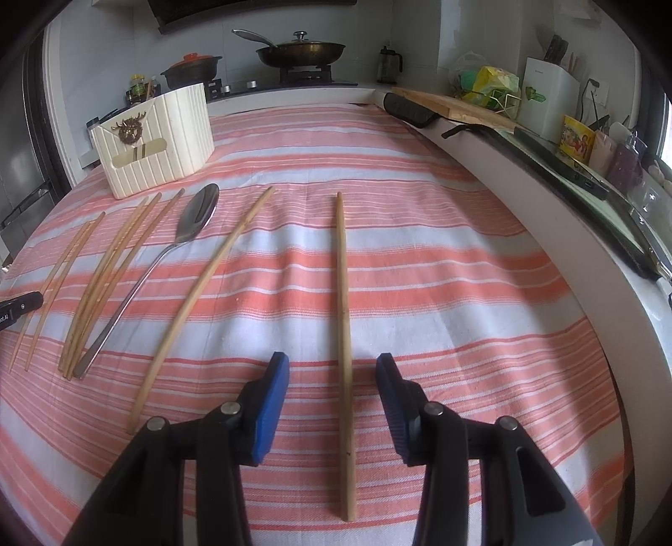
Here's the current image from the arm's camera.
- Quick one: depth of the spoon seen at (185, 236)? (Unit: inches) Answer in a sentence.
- From where the picture was taken, the spoon seen at (185, 236) is about 7 inches away.
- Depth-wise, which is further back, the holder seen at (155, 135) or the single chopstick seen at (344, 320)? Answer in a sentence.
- Measured from the camera, the farther of the holder seen at (155, 135) and the single chopstick seen at (344, 320) is the holder.
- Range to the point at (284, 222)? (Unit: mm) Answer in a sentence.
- The camera is separated from the point at (284, 222) by 202 millimeters.
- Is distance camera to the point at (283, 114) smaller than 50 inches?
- Yes.
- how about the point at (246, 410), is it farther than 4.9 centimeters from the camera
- Yes.
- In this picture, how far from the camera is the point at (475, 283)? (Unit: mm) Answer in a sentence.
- The distance from the camera to the point at (475, 283) is 159 millimeters.
